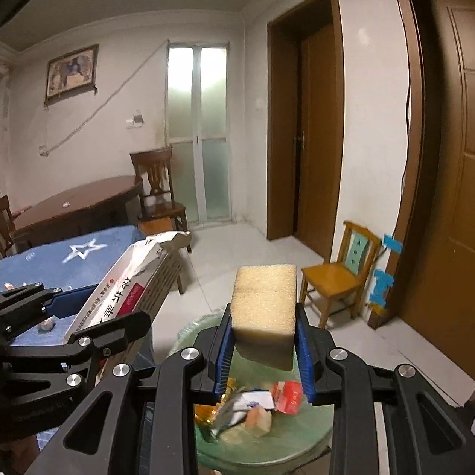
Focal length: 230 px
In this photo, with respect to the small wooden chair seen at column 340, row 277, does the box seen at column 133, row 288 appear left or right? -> Left
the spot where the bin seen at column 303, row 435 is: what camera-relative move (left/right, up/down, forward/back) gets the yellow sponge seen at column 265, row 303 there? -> Right: 49 millimeters / down: 208 millimeters / forward: 111 millimeters
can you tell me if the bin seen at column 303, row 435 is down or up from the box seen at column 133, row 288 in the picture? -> Down
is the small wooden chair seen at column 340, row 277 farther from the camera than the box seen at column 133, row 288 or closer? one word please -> Farther
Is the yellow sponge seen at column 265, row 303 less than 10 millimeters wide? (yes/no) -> No
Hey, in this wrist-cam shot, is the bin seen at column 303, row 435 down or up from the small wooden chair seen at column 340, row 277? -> Down
